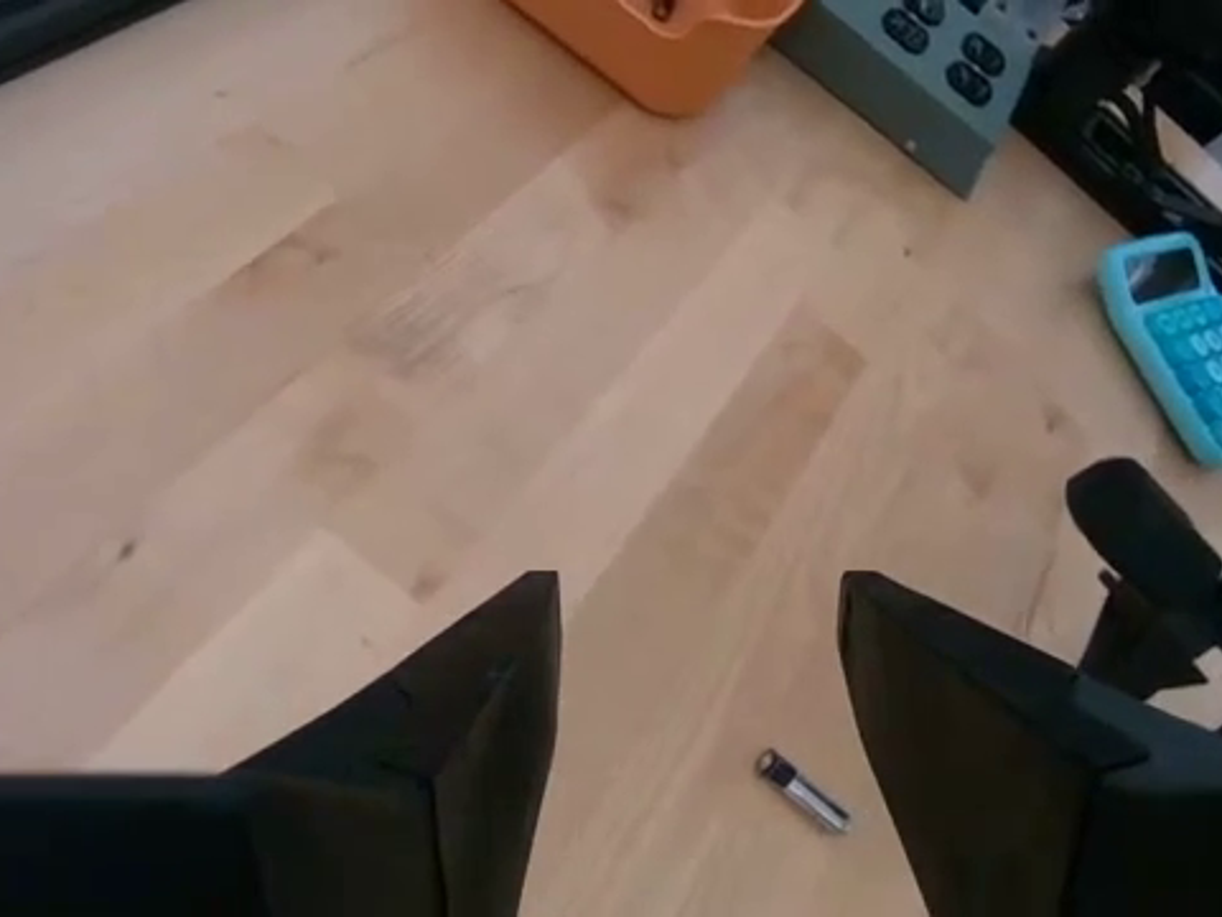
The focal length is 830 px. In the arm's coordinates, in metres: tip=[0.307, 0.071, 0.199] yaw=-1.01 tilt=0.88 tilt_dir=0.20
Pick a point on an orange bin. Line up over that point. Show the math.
Orange bin: at (673, 49)
Where the gripper would land: (414, 769)
Offset right in the image ≈ 0.074 m
Offset up in the image ≈ 0.325 m
Image right, in the arm's axes = (cos(yaw), sin(yaw)) = (cos(-1.01), sin(-1.01)) = (0.532, -0.847)
Image up, in the arm's axes = (-sin(yaw), cos(yaw)) = (0.847, 0.532)
Move = offset right × image right + offset up × image up = 0.074 × (0.532, -0.847) + 0.325 × (0.847, 0.532) = (0.315, 0.110) m
New position = tip + move = (0.307, 0.071) + (0.315, 0.110) = (0.622, 0.181) m
Distance to move = √(0.315² + 0.110²) = 0.334 m
Lined up before moving (within 0.02 m)? 0.334 ≥ 0.02, so no
